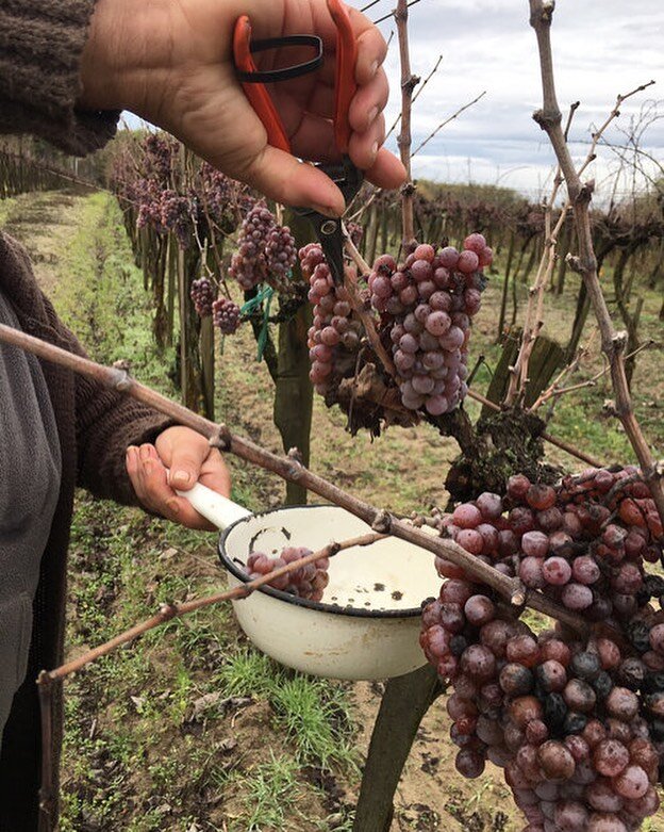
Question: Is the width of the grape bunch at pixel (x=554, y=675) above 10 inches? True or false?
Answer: false

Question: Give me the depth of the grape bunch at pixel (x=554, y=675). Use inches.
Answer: 24.6

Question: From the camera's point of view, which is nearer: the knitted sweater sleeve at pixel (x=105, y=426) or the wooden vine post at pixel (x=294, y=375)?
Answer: knitted sweater sleeve

